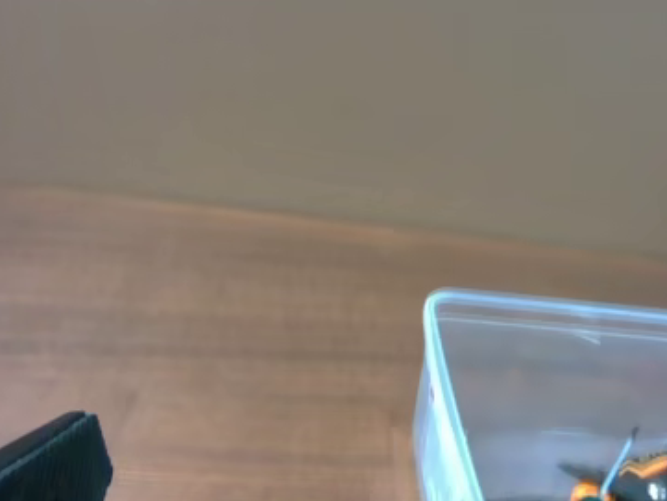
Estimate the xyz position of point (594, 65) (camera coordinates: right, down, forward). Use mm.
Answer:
(263, -187, 575)

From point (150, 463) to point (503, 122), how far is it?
1.486 feet

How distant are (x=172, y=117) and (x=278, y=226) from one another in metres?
0.147

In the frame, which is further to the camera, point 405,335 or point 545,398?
point 405,335

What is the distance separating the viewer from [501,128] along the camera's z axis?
0.608 meters

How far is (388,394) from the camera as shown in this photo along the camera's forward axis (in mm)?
416

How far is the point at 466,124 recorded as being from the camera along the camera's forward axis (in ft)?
1.986

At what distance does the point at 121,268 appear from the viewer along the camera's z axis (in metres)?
0.514

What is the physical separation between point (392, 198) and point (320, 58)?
16.5 cm

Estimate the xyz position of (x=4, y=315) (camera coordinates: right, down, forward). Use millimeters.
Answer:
(-228, 45, 443)

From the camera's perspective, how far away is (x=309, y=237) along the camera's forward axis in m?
0.608

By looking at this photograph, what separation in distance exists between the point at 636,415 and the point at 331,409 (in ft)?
0.678

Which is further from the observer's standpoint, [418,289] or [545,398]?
[418,289]

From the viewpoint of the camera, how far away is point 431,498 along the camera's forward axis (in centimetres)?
31.0

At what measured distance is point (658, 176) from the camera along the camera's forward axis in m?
0.633

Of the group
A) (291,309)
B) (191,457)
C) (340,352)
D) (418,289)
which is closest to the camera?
(191,457)

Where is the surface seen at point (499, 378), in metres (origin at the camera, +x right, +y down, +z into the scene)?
(0.105, 0.081, 0.373)

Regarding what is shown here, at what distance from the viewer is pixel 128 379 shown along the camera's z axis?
402mm

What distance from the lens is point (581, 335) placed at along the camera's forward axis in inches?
14.27

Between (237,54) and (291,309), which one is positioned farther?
(237,54)

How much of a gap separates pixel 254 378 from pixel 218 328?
60 mm

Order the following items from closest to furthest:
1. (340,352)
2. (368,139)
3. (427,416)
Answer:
(427,416), (340,352), (368,139)

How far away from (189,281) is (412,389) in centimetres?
20.7
